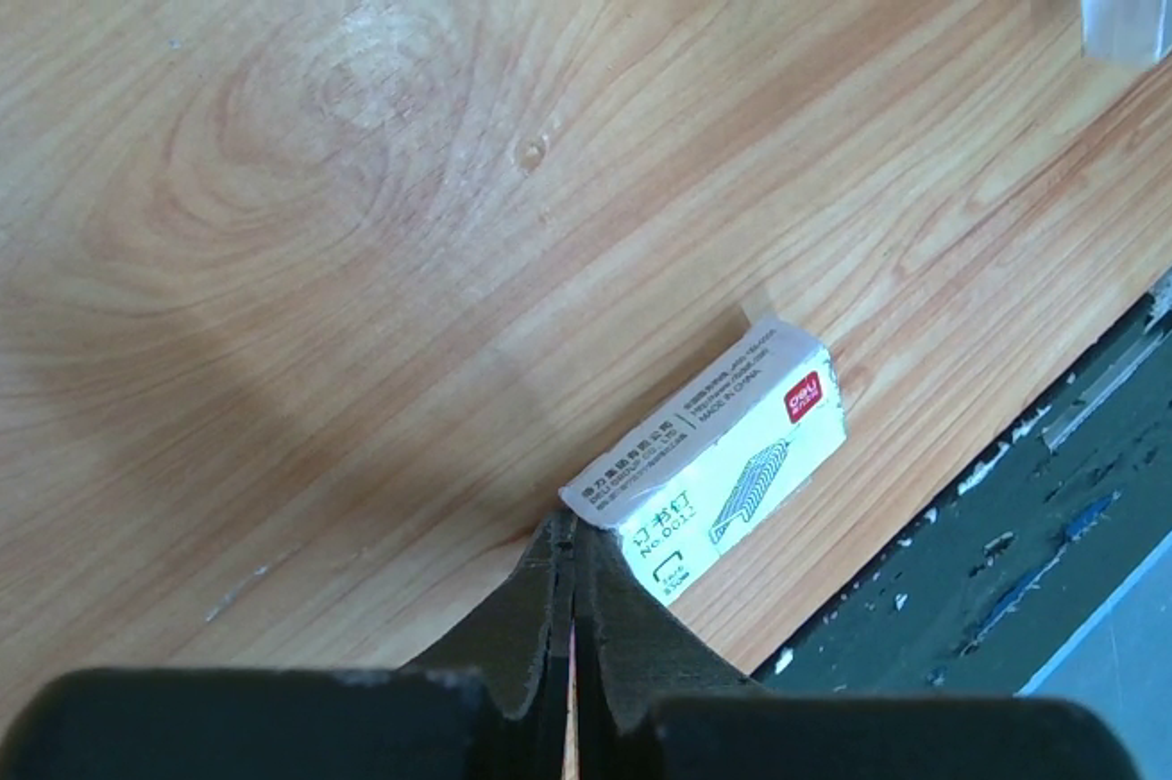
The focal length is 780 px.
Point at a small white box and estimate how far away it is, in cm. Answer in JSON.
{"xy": [705, 469], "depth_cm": 14.0}
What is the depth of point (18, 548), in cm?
10.7
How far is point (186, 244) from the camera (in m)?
0.10
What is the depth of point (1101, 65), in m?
0.18
